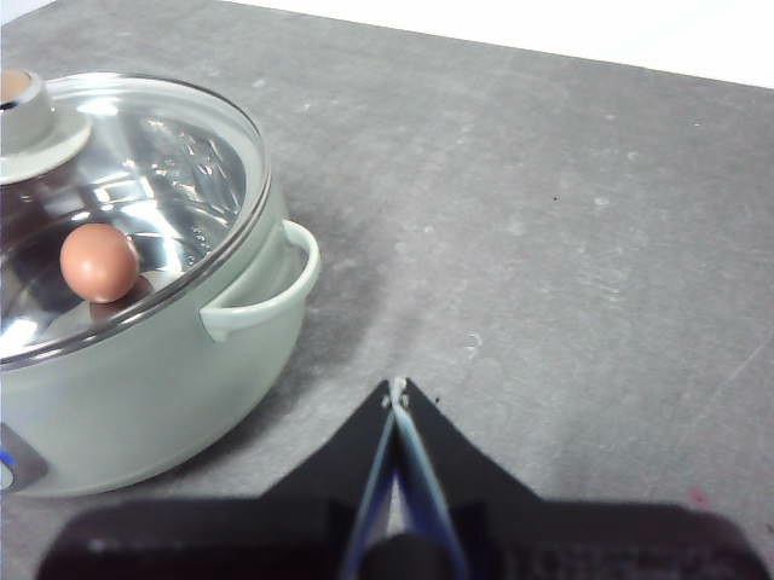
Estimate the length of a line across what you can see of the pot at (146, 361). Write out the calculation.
Physical span ~ 24.0 cm
Edge pixels: (160, 77), (160, 473)
Apparent span = 473 - 77 = 396 px
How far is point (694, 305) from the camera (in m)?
0.403
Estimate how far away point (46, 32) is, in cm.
75.4
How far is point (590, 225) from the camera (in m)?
0.464
